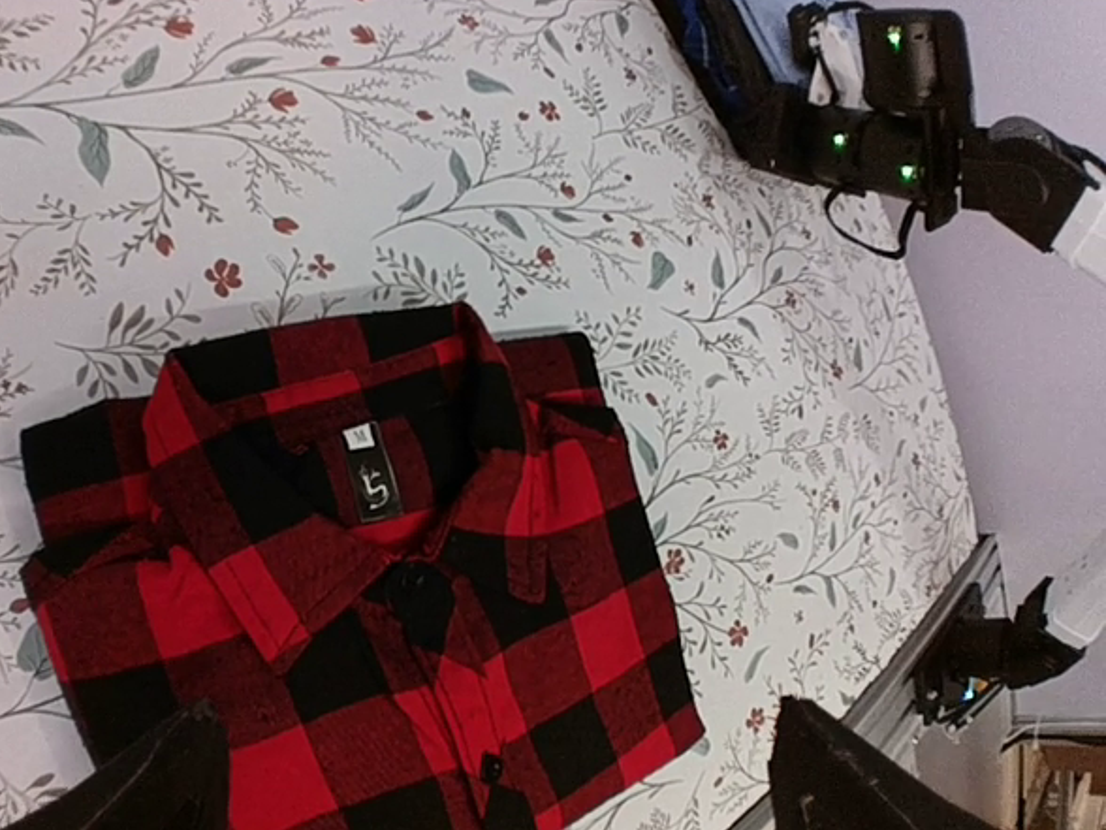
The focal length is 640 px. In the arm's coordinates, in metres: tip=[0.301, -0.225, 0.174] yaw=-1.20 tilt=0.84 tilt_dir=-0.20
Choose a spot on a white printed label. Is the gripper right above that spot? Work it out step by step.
White printed label: pixel (360, 437)
Spot straight below the gripper: (305, 648)
Gap right in the image: about 0.023 m
Gap up in the image: about 0.078 m
Image right, in the arm's axes = (cos(yaw), sin(yaw)) = (cos(-1.20), sin(-1.20)) = (0.362, -0.932)
Image up, in the arm's axes = (-sin(yaw), cos(yaw)) = (0.932, 0.362)
Move = gap right * image right + gap up * image up = 0.023 * (0.362, -0.932) + 0.078 * (0.932, 0.362) = (0.081, 0.007) m
New position = tip + move = (0.301, -0.225) + (0.081, 0.007) = (0.382, -0.218) m
Distance to move = sqrt(0.081^2 + 0.007^2) = 0.081 m
Lined up (within 0.02 m)? 0.081 >= 0.02, so no
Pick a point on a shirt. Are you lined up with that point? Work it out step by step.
Shirt: pixel (442, 676)
Spot straight below the gripper: (305, 648)
Gap right in the image: about 0.055 m
Gap up in the image: about -0.013 m
Image right, in the arm's axes = (cos(yaw), sin(yaw)) = (cos(-1.20), sin(-1.20)) = (0.362, -0.932)
Image up, in the arm's axes = (-sin(yaw), cos(yaw)) = (0.932, 0.362)
Move = gap right * image right + gap up * image up = 0.055 * (0.362, -0.932) + (-0.013) * (0.932, 0.362) = (0.008, -0.056) m
New position = tip + move = (0.301, -0.225) + (0.008, -0.056) = (0.309, -0.281) m
Distance to move = sqrt(0.008^2 + (-0.056)^2) = 0.057 m
Lined up (within 0.02 m)? 0.057 >= 0.02, so no
